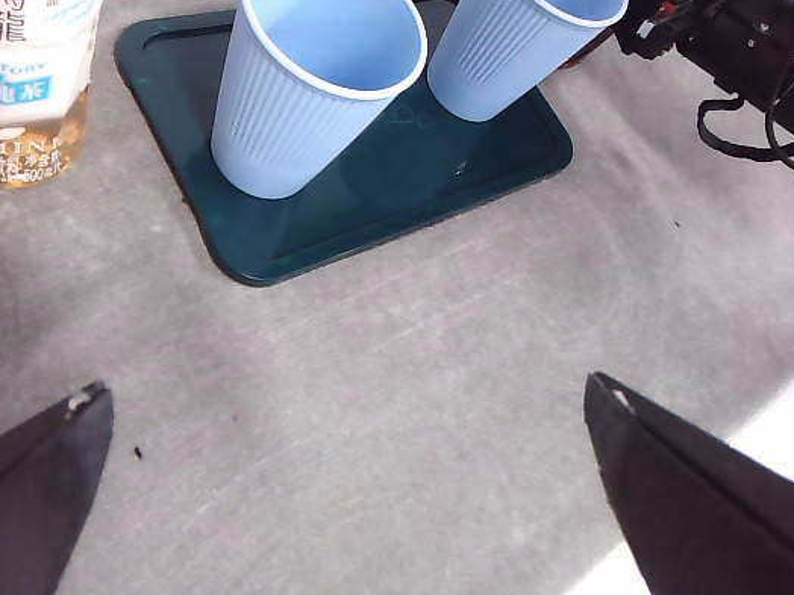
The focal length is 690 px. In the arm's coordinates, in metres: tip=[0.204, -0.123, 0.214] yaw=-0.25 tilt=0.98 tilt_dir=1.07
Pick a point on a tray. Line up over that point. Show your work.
Tray: at (355, 209)
Spot straight below the gripper: (190, 556)
Offset right in the picture ≈ 0.067 m
Offset up in the picture ≈ 0.176 m
Picture right, in the arm's axes = (cos(yaw), sin(yaw)) = (cos(-0.25), sin(-0.25)) = (0.969, -0.247)
Picture up, in the arm's axes = (-sin(yaw), cos(yaw)) = (0.247, 0.969)
Move = offset right × picture right + offset up × picture up = 0.067 × (0.969, -0.247) + 0.176 × (0.247, 0.969) = (0.108, 0.154) m
Goal = tip + move = (0.204, -0.123) + (0.108, 0.154) = (0.312, 0.031) m
Length of the move = √(0.108² + 0.154²) = 0.188 m
Lined up before moving (within 0.02 m)? 0.188 ≥ 0.02, so no
